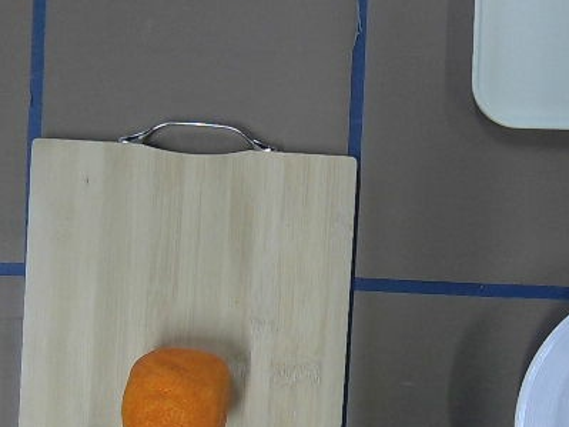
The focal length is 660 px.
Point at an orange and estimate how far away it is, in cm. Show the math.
Position in the image: (180, 387)
Edges: (125, 392), (226, 407)
Span in the image = √((226 − 125)² + (407 − 392)²) = 102 px
Real span ≈ 6.8 cm
Distance from the camera = focal length × real span / span in the image = 660 × 6.8 / 102 = 44.0 cm
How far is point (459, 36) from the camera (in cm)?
49.2
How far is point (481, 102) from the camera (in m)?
0.485
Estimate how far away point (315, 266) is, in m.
0.491
